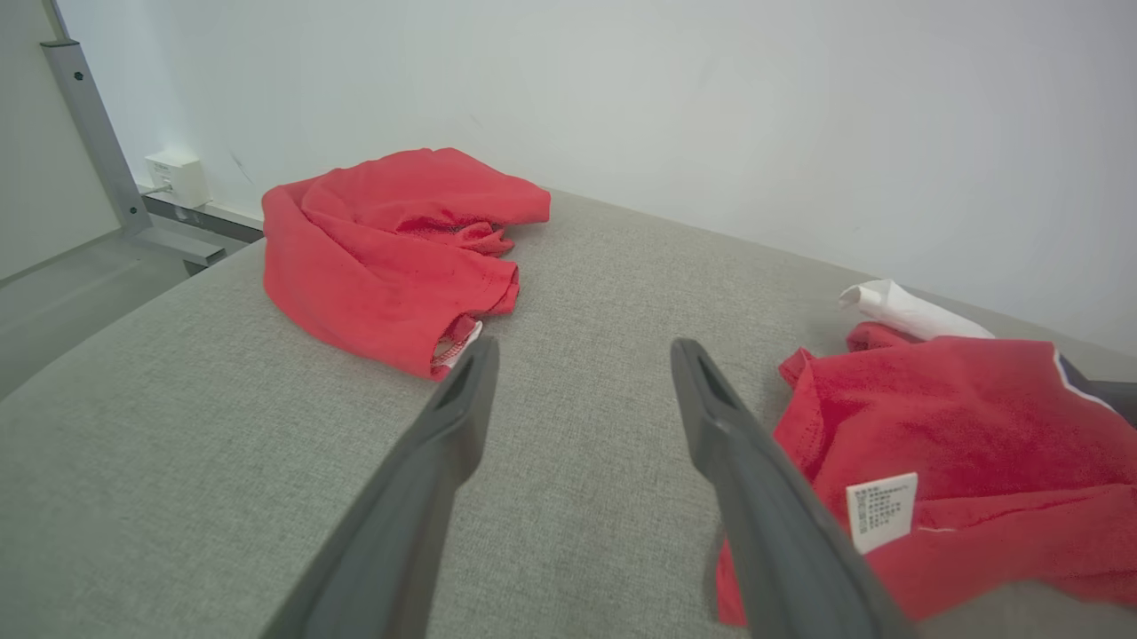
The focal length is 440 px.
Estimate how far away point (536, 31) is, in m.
0.548
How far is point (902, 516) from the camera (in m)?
0.157
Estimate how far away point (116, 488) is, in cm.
17.0
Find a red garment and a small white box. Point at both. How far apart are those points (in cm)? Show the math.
Red garment: pixel (385, 269), depth ≈ 26.3 cm
Small white box: pixel (175, 167), depth ≈ 75.2 cm
Offset in the image plane ≈ 63.5 cm
Depth offset = 75.2 − 26.3 = 48.9 cm
Distance = √(offset in the image plane² + depth offset²) = √(63.5² + 48.9²) = 80.1 cm
